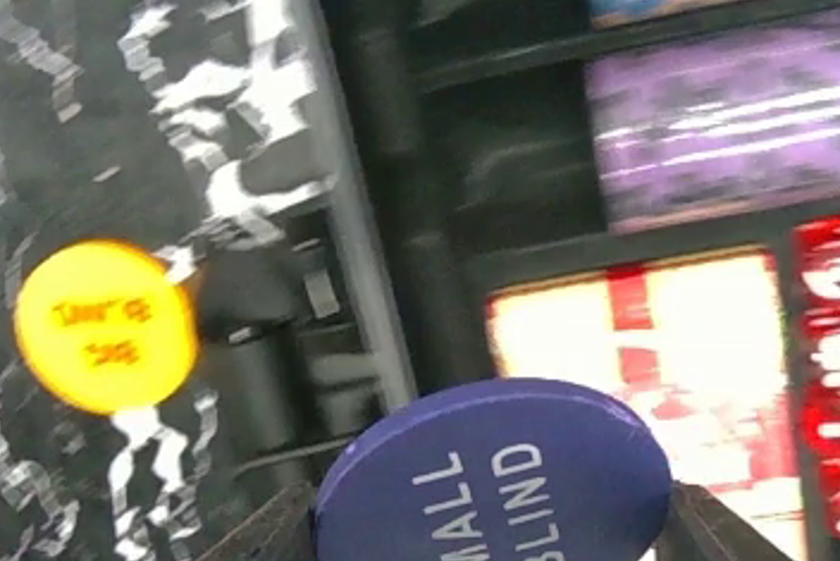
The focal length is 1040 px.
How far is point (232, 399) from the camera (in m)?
0.272
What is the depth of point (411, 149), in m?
0.224
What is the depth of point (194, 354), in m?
0.288
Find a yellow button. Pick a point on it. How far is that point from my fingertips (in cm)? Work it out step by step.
Where the fingertips would meet: pixel (455, 486), depth ~ 14.9 cm
Yellow button: pixel (103, 316), depth ~ 28.3 cm
Forward = object depth - fingertip depth = 28.3 - 14.9 = 13.4 cm
Right of the fingertips ~ -10.3 cm
Down from the fingertips ~ -3.1 cm
Distance = sqrt(forward**2 + right**2 + down**2) = sqrt(13.4**2 + (-10.3)**2 + (-3.1)**2) = 17.2 cm
